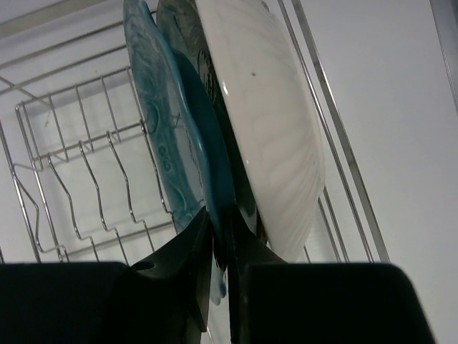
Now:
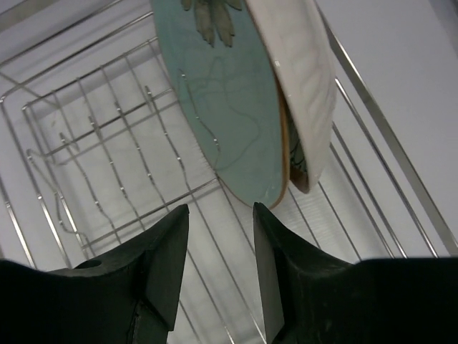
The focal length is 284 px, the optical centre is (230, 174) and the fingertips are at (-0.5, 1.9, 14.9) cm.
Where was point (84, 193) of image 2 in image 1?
[67, 203]
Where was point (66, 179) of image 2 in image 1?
[52, 183]
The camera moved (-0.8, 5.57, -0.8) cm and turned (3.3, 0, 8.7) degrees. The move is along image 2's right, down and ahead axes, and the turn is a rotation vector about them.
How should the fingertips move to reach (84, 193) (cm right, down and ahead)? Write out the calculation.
Same point in image 1: (67, 203)
Lens distortion: small
Without the rotation = (67, 203) rotated by (-3.3, 0, -8.7) degrees = (73, 244)
Shift in y = 244 - 193 = 51 px
Pixels from centre = 244 - 174 = 70 px
Depth = (focal length * move down - pixels from centre * move ahead) / shift = (284 * 5.57 - 70 * (-0.8)) / 51 = (1581.88 - (-56)) / 51 = 1637.88 / 51 = 32.1 cm
Right of the camera ≈ -16.7 cm
Down from the camera ≈ 2.3 cm
From the fingertips = (right, down, depth) - fingertips = (-16.7, 2.3, 32.1) - (-0.5, 1.9, 14.9) = (-16.2, 0.4, 17.2) cm
Would closing now pinch that exact spot? no
